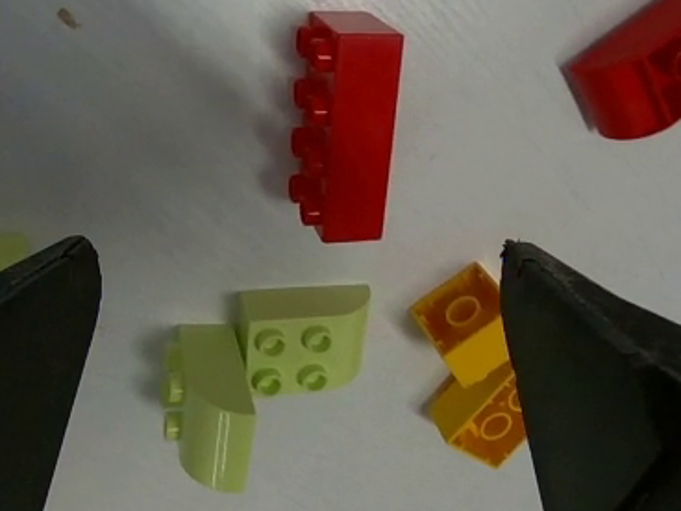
Q: Suppose someone mistakenly exchanged the positions of the long red brick seen at 352,123 and the rounded red brick seen at 665,58. Would the long red brick seen at 352,123 end up on the left or right of the rounded red brick seen at 665,58 from this camera's view?
A: Right
Q: Would moving the gripper right in the camera's view bring it closer to the rounded red brick seen at 665,58?
A: Yes
